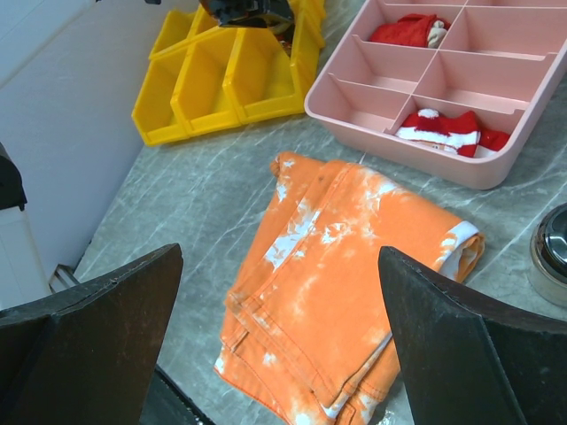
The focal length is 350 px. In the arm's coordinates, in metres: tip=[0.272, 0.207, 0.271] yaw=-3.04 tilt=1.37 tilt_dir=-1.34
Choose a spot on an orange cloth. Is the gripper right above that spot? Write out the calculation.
Orange cloth: at (307, 350)
Spot straight below the gripper: (420, 328)
Error right in the picture: about -0.109 m
Error up in the picture: about -0.019 m
Picture right, in the arm's axes = (cos(yaw), sin(yaw)) = (cos(-3.04), sin(-3.04)) = (-0.995, -0.101)
Picture up, in the arm's axes = (-sin(yaw), cos(yaw)) = (0.101, -0.995)
Move = error right * picture right + error up * picture up = -0.109 * (-0.995, -0.101) + (-0.019) * (0.101, -0.995) = (0.107, 0.030) m
Goal = tip + move = (0.272, 0.207) + (0.107, 0.030) = (0.379, 0.237) m
Length of the move = sqrt(0.107^2 + 0.030^2) = 0.111 m
Lined up (within 0.02 m)? 0.111 >= 0.02, so no
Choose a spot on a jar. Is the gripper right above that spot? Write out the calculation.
Jar: at (547, 245)
Spot straight below the gripper: (420, 328)
Error right in the picture: about 0.113 m
Error up in the picture: about 0.034 m
Picture right, in the arm's axes = (cos(yaw), sin(yaw)) = (cos(-3.04), sin(-3.04)) = (-0.995, -0.101)
Picture up, in the arm's axes = (-sin(yaw), cos(yaw)) = (0.101, -0.995)
Move = error right * picture right + error up * picture up = 0.113 * (-0.995, -0.101) + 0.034 * (0.101, -0.995) = (-0.109, -0.045) m
Goal = tip + move = (0.272, 0.207) + (-0.109, -0.045) = (0.163, 0.162) m
Length of the move = sqrt((-0.109)^2 + (-0.045)^2) = 0.118 m
Lined up (within 0.02 m)? 0.118 >= 0.02, so no
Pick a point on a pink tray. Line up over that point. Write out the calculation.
Pink tray: at (499, 64)
Spot straight below the gripper: (420, 328)
Error right in the picture: about 0.128 m
Error up in the picture: about 0.238 m
Picture right, in the arm's axes = (cos(yaw), sin(yaw)) = (cos(-3.04), sin(-3.04)) = (-0.995, -0.101)
Picture up, in the arm's axes = (-sin(yaw), cos(yaw)) = (0.101, -0.995)
Move = error right * picture right + error up * picture up = 0.128 * (-0.995, -0.101) + 0.238 * (0.101, -0.995) = (-0.103, -0.250) m
Goal = tip + move = (0.272, 0.207) + (-0.103, -0.250) = (0.169, -0.043) m
Length of the move = sqrt((-0.103)^2 + (-0.250)^2) = 0.270 m
Lined up before the move (within 0.02 m)? 0.270 >= 0.02, so no
